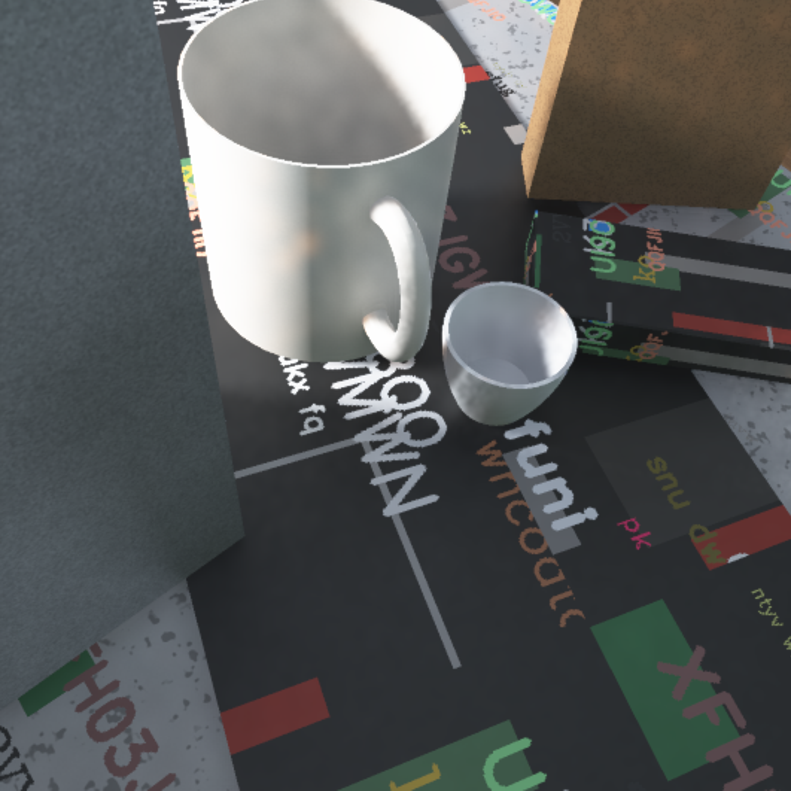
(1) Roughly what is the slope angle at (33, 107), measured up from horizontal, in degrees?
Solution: 90 degrees
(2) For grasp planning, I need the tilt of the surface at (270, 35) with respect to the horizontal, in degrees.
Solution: 90 degrees
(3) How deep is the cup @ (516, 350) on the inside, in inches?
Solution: 1.4 inches
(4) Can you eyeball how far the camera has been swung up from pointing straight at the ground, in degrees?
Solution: 34 degrees
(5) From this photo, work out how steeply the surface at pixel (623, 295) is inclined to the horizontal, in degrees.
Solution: 0 degrees
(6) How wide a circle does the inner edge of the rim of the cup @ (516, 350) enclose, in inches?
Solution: 1.7 inches
